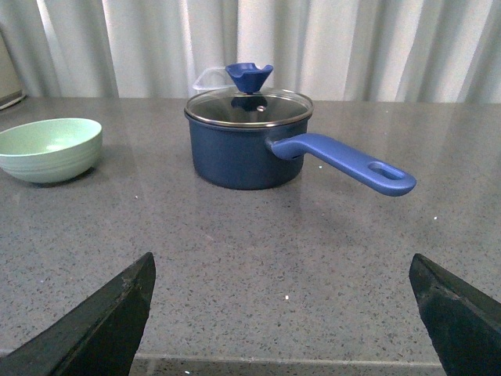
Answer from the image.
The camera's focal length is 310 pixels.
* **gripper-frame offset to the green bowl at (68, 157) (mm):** 233 to the left, 84 down, 275 forward
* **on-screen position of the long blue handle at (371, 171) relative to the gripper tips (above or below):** above
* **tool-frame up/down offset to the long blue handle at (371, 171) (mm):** 36 down
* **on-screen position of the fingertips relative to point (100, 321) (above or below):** above
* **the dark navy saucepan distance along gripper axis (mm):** 262
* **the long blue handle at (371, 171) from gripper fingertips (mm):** 164
